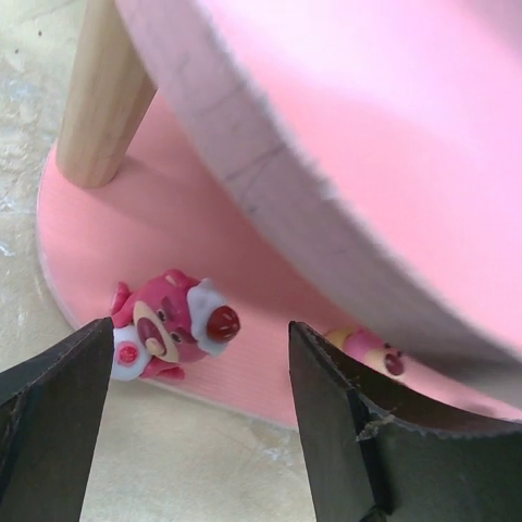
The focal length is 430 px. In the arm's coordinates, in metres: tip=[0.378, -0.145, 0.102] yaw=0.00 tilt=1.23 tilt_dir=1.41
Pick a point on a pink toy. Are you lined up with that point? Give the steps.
Pink toy: pixel (176, 321)
Spot straight below the gripper: (199, 334)
Error right in the picture ≈ -0.007 m
Error up in the picture ≈ 0.005 m
Picture right, in the arm's axes = (cos(yaw), sin(yaw)) = (cos(0.00), sin(0.00)) = (1.000, 0.000)
Picture up, in the arm's axes = (-sin(yaw), cos(yaw)) = (0.000, 1.000)
Move = error right × picture right + error up × picture up = -0.007 × (1.000, 0.000) + 0.005 × (0.000, 1.000) = (-0.007, 0.005) m
Goal = tip + move = (0.378, -0.145) + (-0.007, 0.005) = (0.371, -0.140) m
Distance to move = √((-0.007)² + 0.005²) = 0.009 m
Lined up (within 0.02 m)? 0.009 < 0.02, so yes
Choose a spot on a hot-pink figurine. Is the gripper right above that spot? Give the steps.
Hot-pink figurine: pixel (360, 343)
Spot straight below the gripper: (199, 334)
Error right in the picture ≈ 0.101 m
Error up in the picture ≈ 0.009 m, ignoring height (the point only appears below the landing spot because of the viewpoint)
Picture right, in the arm's axes = (cos(yaw), sin(yaw)) = (cos(0.00), sin(0.00)) = (1.000, 0.000)
Picture up, in the arm's axes = (-sin(yaw), cos(yaw)) = (0.000, 1.000)
Move = error right × picture right + error up × picture up = 0.101 × (1.000, 0.000) + 0.009 × (0.000, 1.000) = (0.101, 0.009) m
Goal = tip + move = (0.378, -0.145) + (0.101, 0.009) = (0.479, -0.136) m
Distance to move = √(0.101² + 0.009²) = 0.101 m
Lined up (within 0.02 m)? 0.101 ≥ 0.02, so no
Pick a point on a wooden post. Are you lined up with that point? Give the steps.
Wooden post: pixel (111, 89)
Spot straight below the gripper: (199, 334)
Error right in the picture ≈ -0.042 m
Error up in the picture ≈ 0.074 m
Picture right, in the arm's axes = (cos(yaw), sin(yaw)) = (cos(0.00), sin(0.00)) = (1.000, 0.000)
Picture up, in the arm's axes = (-sin(yaw), cos(yaw)) = (0.000, 1.000)
Move = error right × picture right + error up × picture up = -0.042 × (1.000, 0.000) + 0.074 × (0.000, 1.000) = (-0.042, 0.074) m
Goal = tip + move = (0.378, -0.145) + (-0.042, 0.074) = (0.336, -0.071) m
Distance to move = √((-0.042)² + 0.074²) = 0.085 m
Lined up (within 0.02 m)? 0.085 ≥ 0.02, so no
